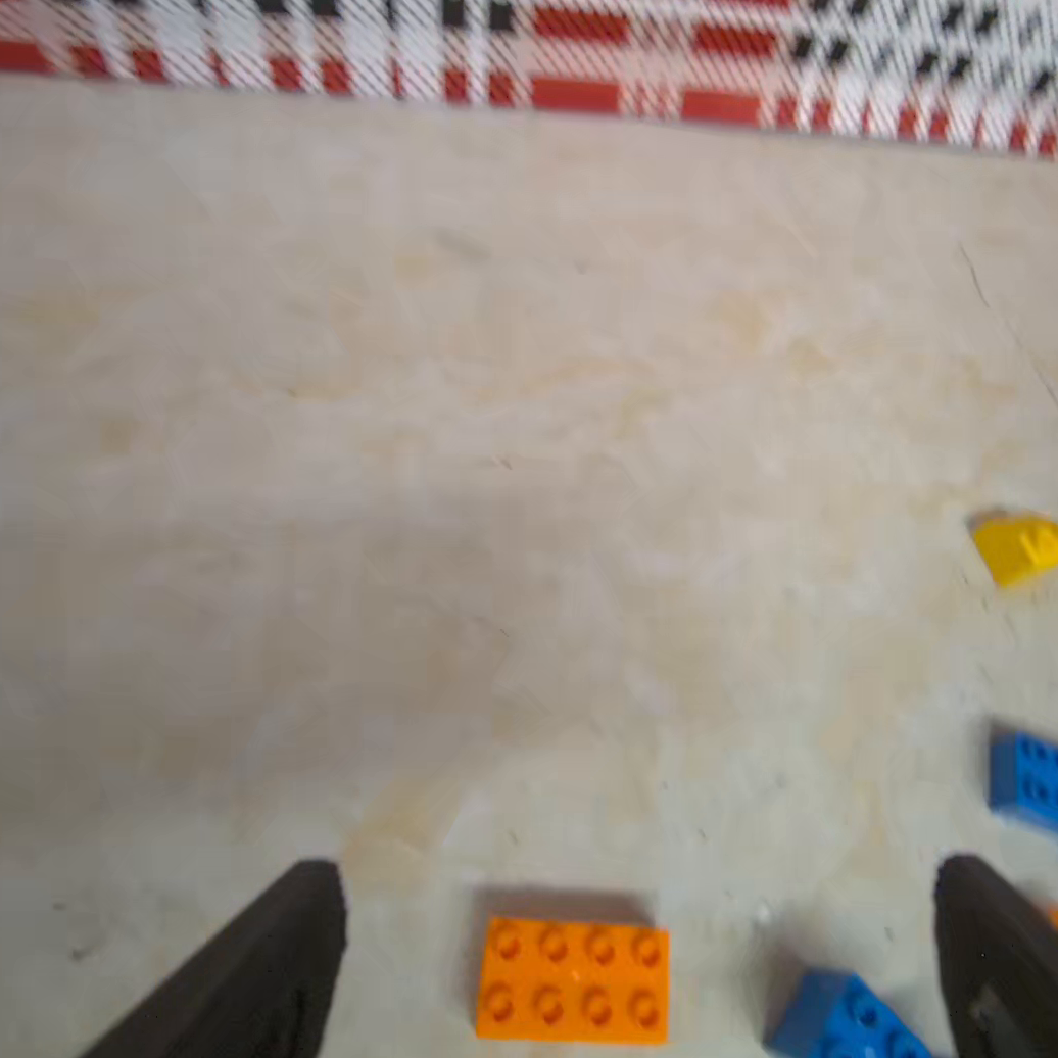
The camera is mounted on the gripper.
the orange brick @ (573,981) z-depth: 228 mm
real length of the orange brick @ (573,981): 64 mm
